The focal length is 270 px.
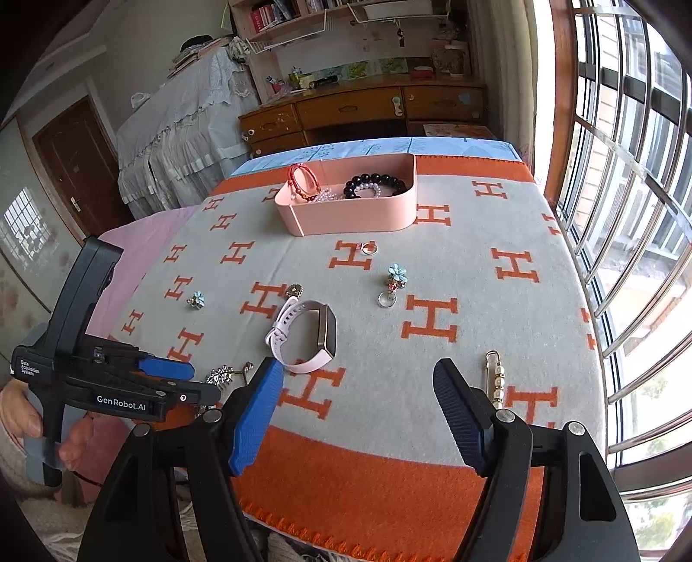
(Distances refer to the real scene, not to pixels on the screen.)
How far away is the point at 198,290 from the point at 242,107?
1425 mm

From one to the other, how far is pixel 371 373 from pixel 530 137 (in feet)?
2.320

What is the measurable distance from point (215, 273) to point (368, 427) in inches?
11.11

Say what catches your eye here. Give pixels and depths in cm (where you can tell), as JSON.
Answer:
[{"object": "pink watch", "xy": [309, 335], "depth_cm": 23.7}, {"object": "ring", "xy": [369, 248]}, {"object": "blue flower charm", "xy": [391, 283], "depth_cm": 24.8}, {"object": "pearl pin", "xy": [495, 381], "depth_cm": 17.3}, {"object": "pink box", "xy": [346, 215], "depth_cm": 29.7}, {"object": "red bracelet", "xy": [302, 179]}]

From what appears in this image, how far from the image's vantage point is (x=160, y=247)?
713mm

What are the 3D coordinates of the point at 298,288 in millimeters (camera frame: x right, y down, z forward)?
(-60, -8, 269)

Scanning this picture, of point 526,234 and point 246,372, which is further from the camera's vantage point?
point 526,234

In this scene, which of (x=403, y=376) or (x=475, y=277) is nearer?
(x=403, y=376)

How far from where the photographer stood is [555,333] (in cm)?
18.6

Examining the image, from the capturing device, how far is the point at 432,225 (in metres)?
0.297

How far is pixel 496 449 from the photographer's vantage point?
61 mm

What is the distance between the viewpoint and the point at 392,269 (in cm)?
24.4

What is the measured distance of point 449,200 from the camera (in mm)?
325

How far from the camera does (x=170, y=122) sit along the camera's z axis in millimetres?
1091

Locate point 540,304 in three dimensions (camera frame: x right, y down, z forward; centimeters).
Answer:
(17.2, 0.7, 20.7)

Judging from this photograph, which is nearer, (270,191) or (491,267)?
(491,267)

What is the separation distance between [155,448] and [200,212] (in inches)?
21.85

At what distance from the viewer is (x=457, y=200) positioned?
0.320 m
